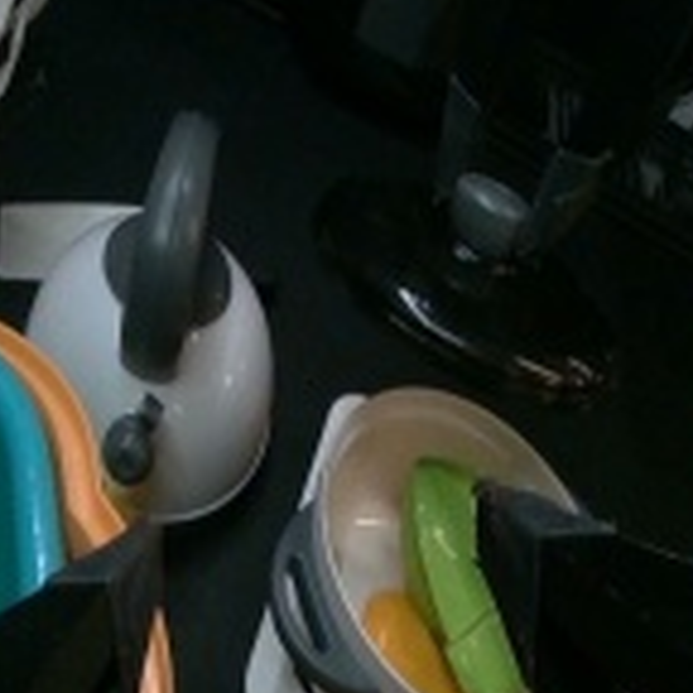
depth of the spot at pixel x=190, y=16 relative to the spot at pixel x=190, y=656, how much more
Tell me briefly. -> Roughly 27.2 centimetres farther from the camera.
Which is the more faraway one, the white kettle at x=161, y=324 or the spot at pixel x=392, y=117? Tell me briefly. -> The spot at pixel x=392, y=117, I'd say.
is the spot at pixel x=218, y=628 more distant from the lens than the spot at pixel x=156, y=16 -> Nope
Depth comparison between the spot at pixel x=339, y=74 and the spot at pixel x=281, y=676: which is farther? Tell me briefly. -> The spot at pixel x=339, y=74, by depth.
